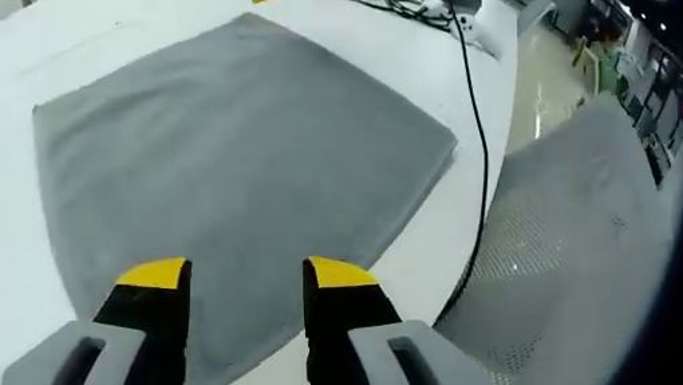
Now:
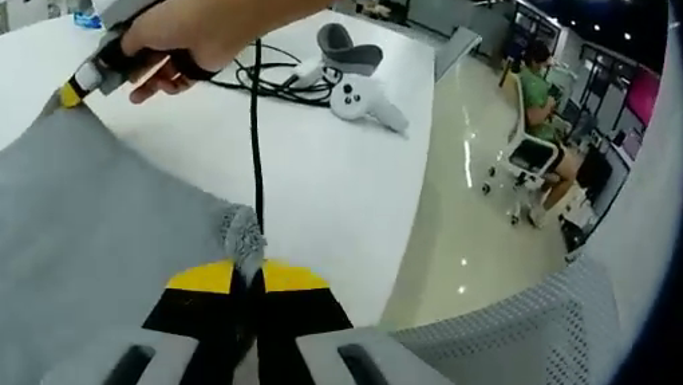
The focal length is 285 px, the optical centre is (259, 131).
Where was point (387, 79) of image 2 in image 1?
[483, 22]
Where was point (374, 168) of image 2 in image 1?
[485, 72]
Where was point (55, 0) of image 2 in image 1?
out of view
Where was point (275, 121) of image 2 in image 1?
[419, 34]
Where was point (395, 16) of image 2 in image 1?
out of view
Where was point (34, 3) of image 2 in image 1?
out of view
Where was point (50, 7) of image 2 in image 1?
out of view
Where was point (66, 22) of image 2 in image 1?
out of view
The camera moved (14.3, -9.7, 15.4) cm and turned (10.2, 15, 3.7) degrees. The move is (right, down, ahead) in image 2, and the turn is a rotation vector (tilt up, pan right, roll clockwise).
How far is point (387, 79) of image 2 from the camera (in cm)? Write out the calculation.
Same point in image 1: (483, 22)
Lens distortion: too large to triangulate
Depth ~ 63.9 cm
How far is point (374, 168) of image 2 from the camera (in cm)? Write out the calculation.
Same point in image 1: (485, 72)
Lens distortion: too large to triangulate
Depth ~ 34.2 cm
